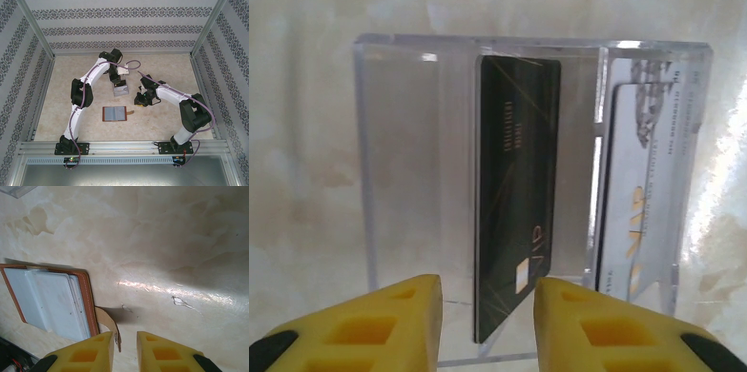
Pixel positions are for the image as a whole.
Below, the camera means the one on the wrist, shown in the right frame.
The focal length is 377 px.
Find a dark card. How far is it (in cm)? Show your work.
Location: (516, 184)
Edge pixels: (508, 315), (520, 57)
Size in the image = √((520 − 508)² + (315 − 57)²) = 258 px
Physical size ≈ 8.4 cm
Distance = focal length × physical size / size in the image = 377 × 8.4 / 258 = 12.3 cm
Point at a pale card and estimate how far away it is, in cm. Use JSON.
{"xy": [647, 193], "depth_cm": 13.8}
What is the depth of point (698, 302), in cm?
17.7
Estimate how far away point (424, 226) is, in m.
0.17
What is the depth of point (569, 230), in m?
0.17
